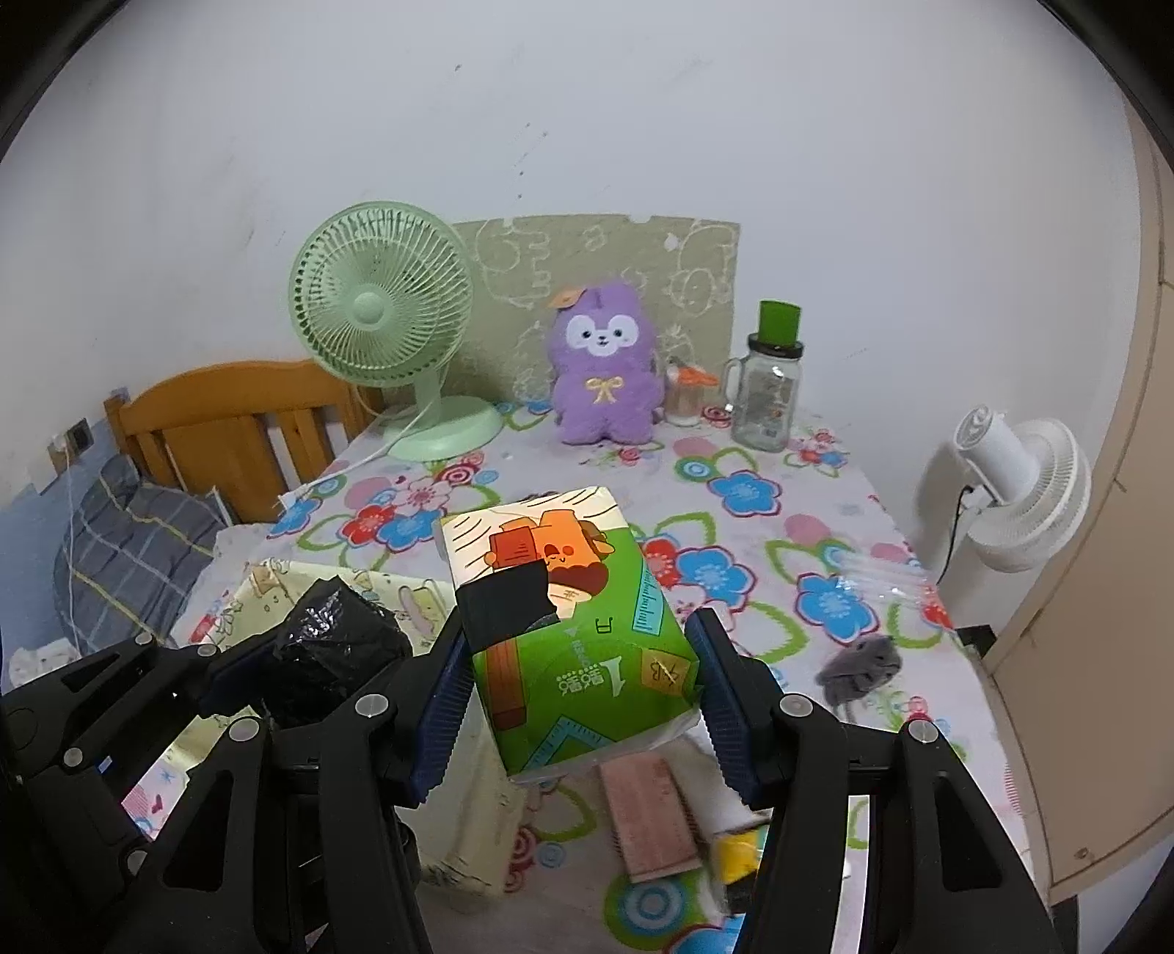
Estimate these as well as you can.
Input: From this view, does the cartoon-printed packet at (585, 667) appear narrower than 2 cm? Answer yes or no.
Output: no
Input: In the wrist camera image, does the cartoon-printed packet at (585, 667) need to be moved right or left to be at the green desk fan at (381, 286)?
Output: left
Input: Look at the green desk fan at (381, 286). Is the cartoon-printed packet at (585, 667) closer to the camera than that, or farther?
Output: closer
